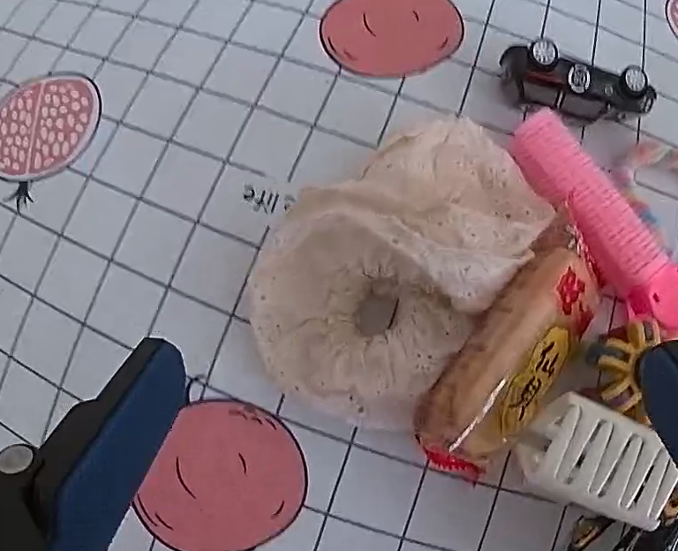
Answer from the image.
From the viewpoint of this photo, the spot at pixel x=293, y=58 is 240 mm away.
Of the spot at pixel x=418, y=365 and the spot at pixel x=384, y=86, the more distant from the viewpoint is the spot at pixel x=384, y=86.
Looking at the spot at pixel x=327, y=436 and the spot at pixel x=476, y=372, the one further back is the spot at pixel x=327, y=436.
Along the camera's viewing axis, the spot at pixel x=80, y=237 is 219 mm out.
